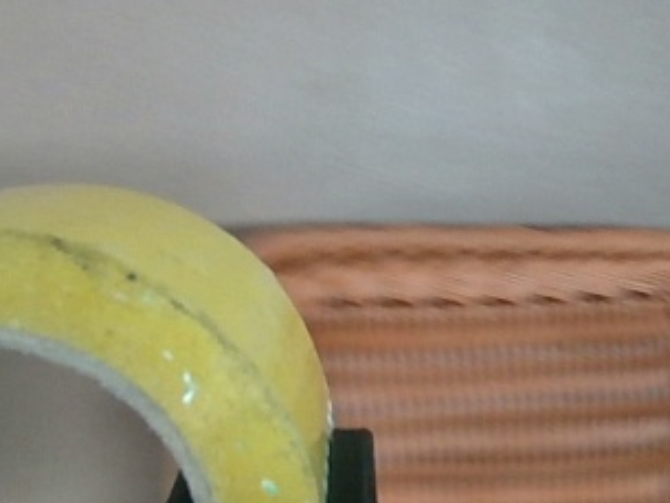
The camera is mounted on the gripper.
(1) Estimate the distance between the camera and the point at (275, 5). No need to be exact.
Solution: Roughly 0.32 meters
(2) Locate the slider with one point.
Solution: Slider not found
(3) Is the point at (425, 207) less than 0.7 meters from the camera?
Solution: Yes
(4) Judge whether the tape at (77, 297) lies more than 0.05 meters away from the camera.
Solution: Yes
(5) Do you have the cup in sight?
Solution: No
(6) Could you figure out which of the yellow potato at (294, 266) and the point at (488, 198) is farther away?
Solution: Not in the image
